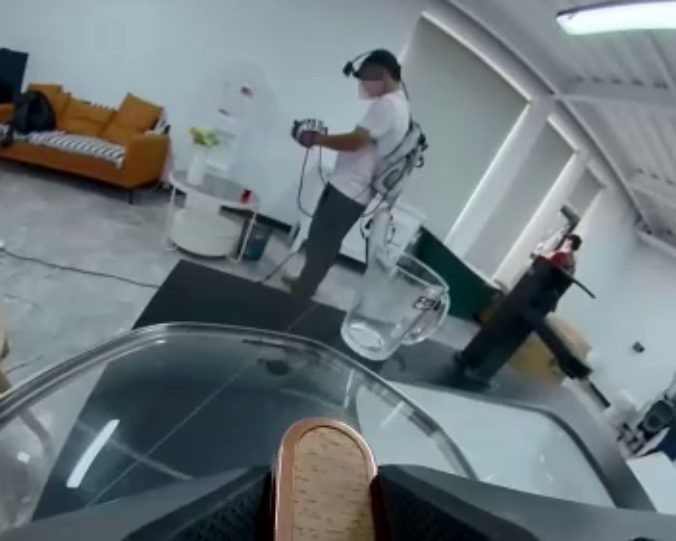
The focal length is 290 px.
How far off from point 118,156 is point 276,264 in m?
1.429

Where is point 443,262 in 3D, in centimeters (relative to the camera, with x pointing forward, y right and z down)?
(280.4, 102.7, -9.1)

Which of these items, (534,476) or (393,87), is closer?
(534,476)

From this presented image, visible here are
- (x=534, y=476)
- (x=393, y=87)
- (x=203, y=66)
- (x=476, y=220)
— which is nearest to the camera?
(x=534, y=476)

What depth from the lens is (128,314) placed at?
1.109 m

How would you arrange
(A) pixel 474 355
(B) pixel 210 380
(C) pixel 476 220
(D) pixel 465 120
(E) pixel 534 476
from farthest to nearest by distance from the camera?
(C) pixel 476 220 > (D) pixel 465 120 > (A) pixel 474 355 > (E) pixel 534 476 > (B) pixel 210 380

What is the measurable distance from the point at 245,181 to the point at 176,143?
0.722 meters

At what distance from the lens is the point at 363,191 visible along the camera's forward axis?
4.885 feet

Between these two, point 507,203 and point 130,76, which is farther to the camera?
point 507,203

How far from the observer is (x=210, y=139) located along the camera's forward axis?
4.888 feet

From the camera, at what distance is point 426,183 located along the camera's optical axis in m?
3.067

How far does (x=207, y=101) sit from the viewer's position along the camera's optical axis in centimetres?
228.7

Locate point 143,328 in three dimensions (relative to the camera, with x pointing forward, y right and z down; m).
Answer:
(0.192, -0.147, 0.040)

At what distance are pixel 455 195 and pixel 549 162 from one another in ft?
4.466

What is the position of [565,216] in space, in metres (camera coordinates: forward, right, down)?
(3.600, 3.148, -0.852)

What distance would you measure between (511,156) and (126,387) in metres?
3.806

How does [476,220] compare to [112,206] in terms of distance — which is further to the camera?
[476,220]

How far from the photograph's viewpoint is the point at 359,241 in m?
2.686

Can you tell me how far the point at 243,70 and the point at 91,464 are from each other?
266.6cm

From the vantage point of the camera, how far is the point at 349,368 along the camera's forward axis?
257mm

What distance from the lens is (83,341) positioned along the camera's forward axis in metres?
0.882

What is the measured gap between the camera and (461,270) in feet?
9.145

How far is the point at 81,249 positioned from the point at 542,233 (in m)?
4.716
